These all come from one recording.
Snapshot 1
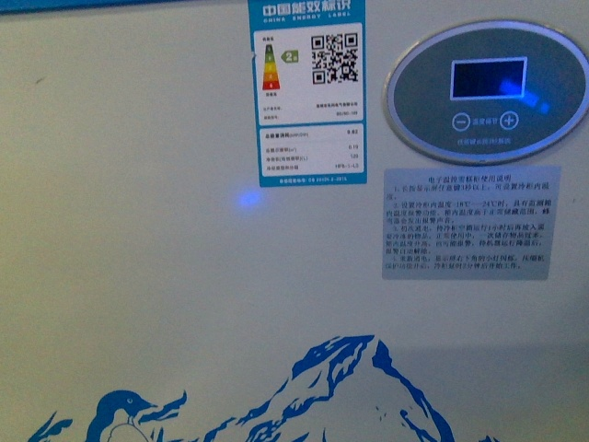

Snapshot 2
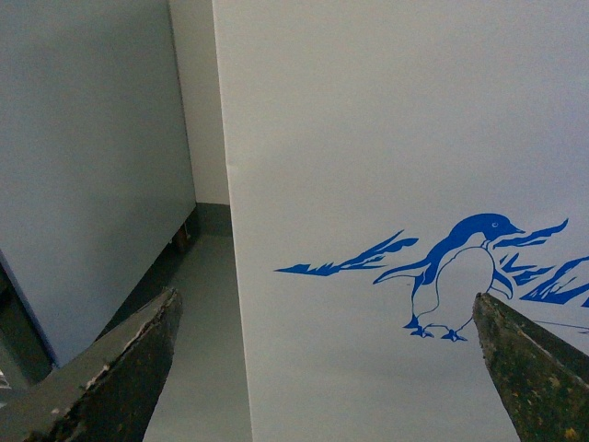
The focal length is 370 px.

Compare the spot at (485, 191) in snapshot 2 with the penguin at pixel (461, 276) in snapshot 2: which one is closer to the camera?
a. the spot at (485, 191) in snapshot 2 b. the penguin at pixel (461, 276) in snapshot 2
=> a
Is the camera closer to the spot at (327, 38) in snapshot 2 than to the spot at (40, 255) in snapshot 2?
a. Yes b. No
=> a
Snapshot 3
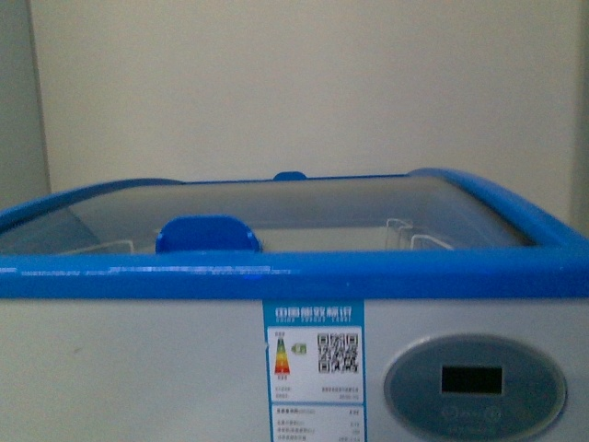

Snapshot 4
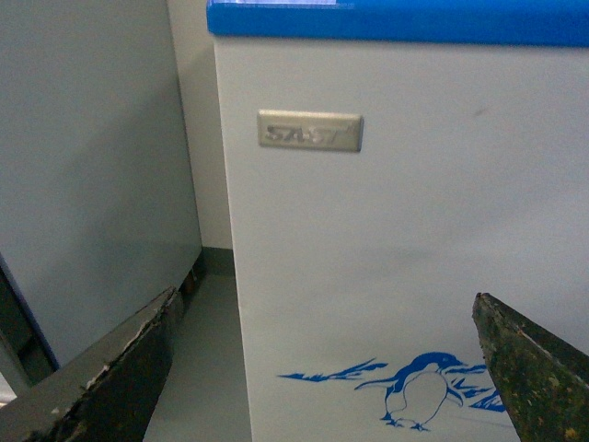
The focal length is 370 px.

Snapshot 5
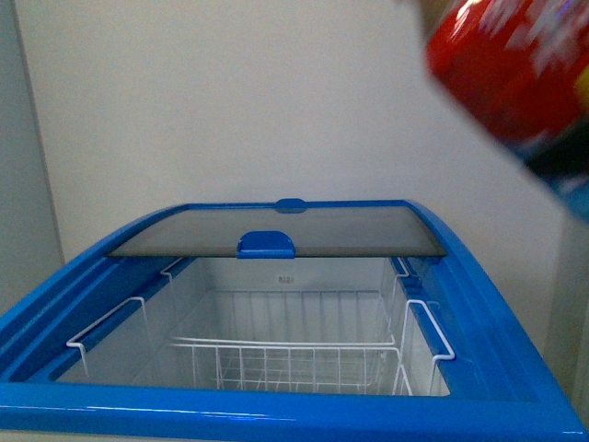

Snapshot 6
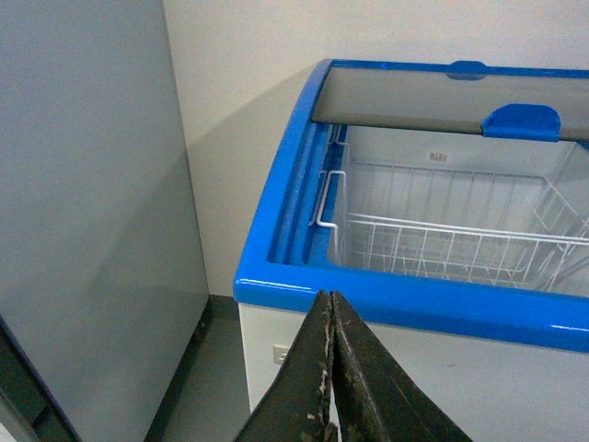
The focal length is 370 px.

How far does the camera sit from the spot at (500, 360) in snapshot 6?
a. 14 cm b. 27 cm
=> b
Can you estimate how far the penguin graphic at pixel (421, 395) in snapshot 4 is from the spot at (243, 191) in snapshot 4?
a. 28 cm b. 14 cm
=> a
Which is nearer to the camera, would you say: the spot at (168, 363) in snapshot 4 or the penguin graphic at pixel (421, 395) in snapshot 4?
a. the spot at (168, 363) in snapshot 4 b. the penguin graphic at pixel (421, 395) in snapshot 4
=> a
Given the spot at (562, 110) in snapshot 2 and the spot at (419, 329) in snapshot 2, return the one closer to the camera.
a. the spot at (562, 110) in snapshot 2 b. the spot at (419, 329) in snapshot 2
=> a
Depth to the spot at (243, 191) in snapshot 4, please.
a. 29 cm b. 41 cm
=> a
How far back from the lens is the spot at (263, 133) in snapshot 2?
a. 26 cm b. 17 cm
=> a
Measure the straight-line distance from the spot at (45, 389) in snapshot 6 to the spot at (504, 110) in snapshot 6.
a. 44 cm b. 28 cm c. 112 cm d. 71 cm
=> d
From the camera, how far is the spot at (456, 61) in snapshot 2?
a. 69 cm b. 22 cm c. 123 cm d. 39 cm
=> b
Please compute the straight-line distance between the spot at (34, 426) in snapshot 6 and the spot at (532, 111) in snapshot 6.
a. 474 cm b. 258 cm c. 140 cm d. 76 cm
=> d
